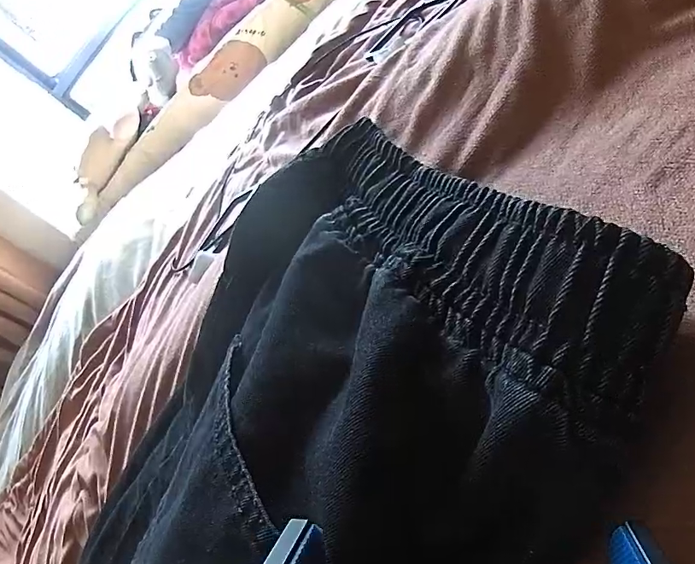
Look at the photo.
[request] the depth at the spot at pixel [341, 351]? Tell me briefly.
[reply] Depth: 199 millimetres.
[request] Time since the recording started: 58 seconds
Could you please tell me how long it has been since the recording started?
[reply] It has been 58 seconds since the recording started.
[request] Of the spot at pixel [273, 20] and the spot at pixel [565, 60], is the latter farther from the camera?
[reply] No
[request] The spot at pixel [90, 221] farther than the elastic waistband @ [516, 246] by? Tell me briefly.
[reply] 1241 millimetres, approximately.
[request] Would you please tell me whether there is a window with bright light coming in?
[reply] Yes, there is.
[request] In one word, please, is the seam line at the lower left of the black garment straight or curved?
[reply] Curved
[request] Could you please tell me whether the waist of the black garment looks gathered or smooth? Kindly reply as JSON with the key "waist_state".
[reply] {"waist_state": "gathered"}
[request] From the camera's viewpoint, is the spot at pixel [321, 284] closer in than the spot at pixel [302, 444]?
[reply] No
